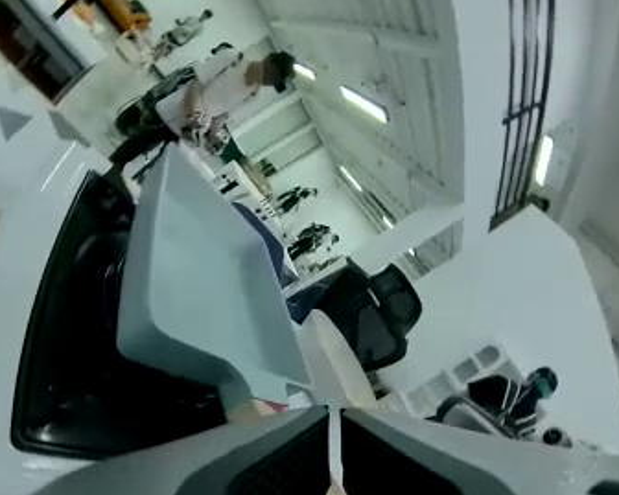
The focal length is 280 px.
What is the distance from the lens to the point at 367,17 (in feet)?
8.327

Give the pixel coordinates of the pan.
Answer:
[199,293]

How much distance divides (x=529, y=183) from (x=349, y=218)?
3167 millimetres

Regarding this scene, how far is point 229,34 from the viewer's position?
434.5 centimetres

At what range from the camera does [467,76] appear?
163.5 cm

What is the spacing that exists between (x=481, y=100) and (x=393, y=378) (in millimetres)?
2824

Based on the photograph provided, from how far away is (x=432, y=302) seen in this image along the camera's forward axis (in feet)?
10.138

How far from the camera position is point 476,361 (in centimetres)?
247.7

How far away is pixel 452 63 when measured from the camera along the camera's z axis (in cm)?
163.6

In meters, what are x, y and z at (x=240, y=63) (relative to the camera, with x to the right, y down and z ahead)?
(-0.424, -1.091, 1.513)

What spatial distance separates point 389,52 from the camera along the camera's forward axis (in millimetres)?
2645

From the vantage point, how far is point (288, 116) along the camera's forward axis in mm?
5546

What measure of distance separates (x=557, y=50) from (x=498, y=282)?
271.5 centimetres

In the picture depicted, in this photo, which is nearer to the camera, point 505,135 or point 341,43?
point 505,135

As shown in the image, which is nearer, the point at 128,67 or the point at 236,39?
the point at 128,67

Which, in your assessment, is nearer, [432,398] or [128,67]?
[432,398]

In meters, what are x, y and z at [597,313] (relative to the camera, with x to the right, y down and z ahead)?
(3.339, 0.702, 2.193)

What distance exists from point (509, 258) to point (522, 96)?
1927mm
